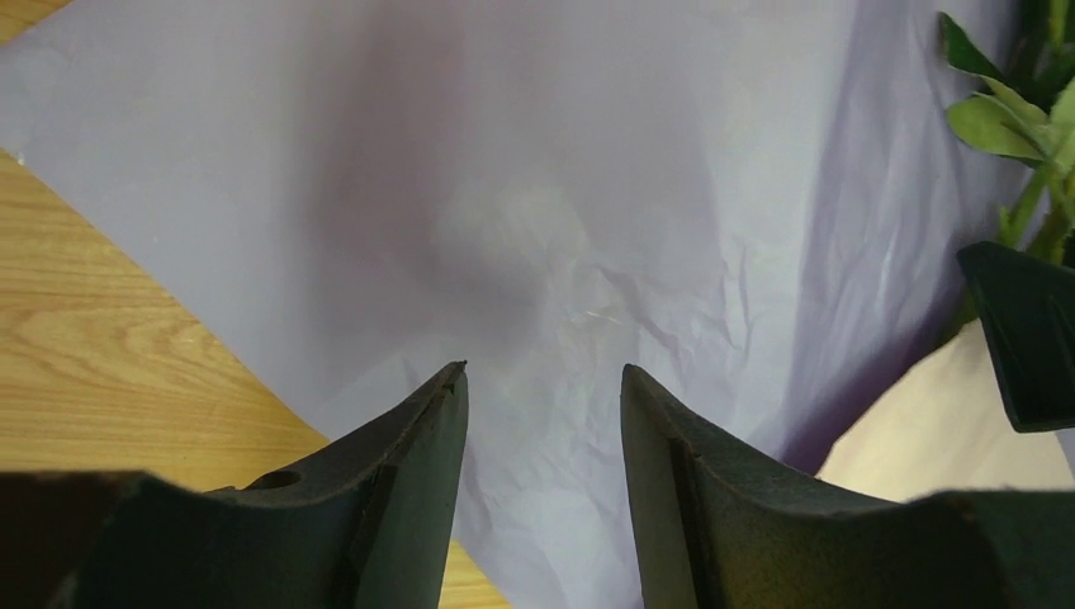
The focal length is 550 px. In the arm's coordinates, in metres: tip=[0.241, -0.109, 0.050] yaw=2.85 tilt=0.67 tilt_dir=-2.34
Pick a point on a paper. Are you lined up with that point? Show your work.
Paper: pixel (550, 189)
Spot straight below the gripper: (498, 323)
Offset right in the picture ≈ 0.017 m
Offset up in the picture ≈ 0.045 m
Picture right, in the arm's axes = (cos(yaw), sin(yaw)) = (cos(2.85), sin(2.85)) = (-0.958, 0.287)
Picture up, in the arm's axes = (-sin(yaw), cos(yaw)) = (-0.287, -0.958)
Move = offset right × picture right + offset up × picture up = 0.017 × (-0.958, 0.287) + 0.045 × (-0.287, -0.958) = (-0.029, -0.038) m
Goal = tip + move = (0.241, -0.109) + (-0.029, -0.038) = (0.212, -0.147) m
Length of the move = √((-0.029)² + (-0.038)²) = 0.048 m
Lined up (within 0.02 m)? 0.048 ≥ 0.02, so no
